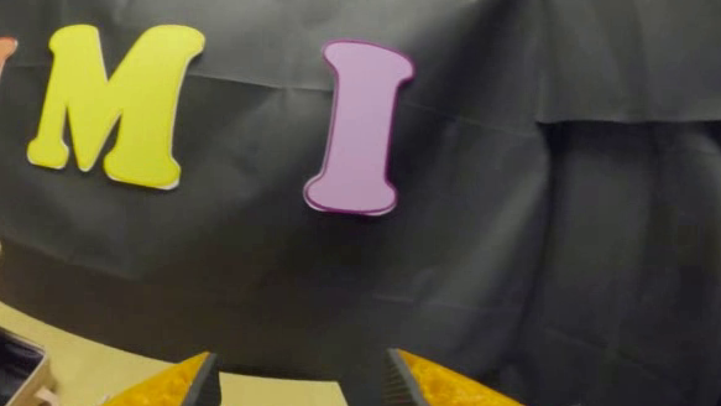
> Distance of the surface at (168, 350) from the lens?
The surface at (168, 350) sits about 65.8 cm away.
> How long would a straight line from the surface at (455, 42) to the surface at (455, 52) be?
~2.2 cm
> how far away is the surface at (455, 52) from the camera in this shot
Close to 70.4 cm.
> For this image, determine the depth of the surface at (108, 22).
The camera is 57.3 cm from the surface at (108, 22).
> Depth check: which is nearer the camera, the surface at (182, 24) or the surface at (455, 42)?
The surface at (182, 24) is nearer.
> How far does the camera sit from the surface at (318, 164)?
About 66.3 cm.
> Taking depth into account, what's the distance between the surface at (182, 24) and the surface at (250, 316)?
Best guess: 60.5 cm.
